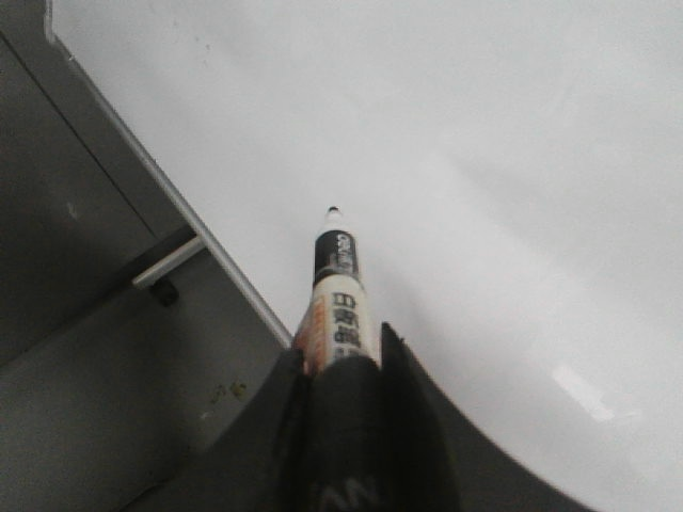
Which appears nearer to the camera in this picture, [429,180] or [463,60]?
[463,60]

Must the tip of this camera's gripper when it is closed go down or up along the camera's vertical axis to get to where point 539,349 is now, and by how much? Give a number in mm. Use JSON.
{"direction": "down", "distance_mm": 24}

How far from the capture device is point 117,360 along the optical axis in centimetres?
116.0

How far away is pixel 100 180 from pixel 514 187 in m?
0.905

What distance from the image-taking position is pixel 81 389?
1.137 meters

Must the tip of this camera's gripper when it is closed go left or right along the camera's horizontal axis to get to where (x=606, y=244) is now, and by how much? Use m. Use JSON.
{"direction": "right", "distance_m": 0.121}

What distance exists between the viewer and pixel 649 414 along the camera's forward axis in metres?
0.243

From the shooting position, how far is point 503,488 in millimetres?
65

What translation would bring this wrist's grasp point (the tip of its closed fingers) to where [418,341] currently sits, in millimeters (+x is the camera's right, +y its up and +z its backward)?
(49, -32, -223)

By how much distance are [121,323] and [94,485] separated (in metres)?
0.334

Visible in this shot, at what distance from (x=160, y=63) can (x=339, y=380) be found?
0.484 meters

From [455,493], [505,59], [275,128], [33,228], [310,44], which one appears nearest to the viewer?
[455,493]

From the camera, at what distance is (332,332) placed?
0.115 m

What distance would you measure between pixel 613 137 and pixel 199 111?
0.351 metres

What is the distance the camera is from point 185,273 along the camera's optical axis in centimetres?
123.4

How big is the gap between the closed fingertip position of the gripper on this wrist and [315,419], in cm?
3.4

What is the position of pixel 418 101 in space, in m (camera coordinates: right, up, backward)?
(0.046, 0.081, -0.302)

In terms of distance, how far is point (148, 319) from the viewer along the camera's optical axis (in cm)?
119.6

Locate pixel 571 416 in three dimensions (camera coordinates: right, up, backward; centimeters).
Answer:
(12.0, -8.9, -27.2)

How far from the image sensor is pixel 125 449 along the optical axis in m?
1.060

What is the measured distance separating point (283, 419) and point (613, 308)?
0.215 m

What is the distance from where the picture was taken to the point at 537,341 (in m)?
0.278

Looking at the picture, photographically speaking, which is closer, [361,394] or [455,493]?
[455,493]

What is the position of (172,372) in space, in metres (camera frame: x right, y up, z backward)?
(-0.355, -0.277, -1.131)

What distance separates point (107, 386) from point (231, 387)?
0.893 ft

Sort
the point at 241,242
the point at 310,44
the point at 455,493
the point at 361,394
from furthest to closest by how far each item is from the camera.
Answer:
1. the point at 241,242
2. the point at 310,44
3. the point at 361,394
4. the point at 455,493
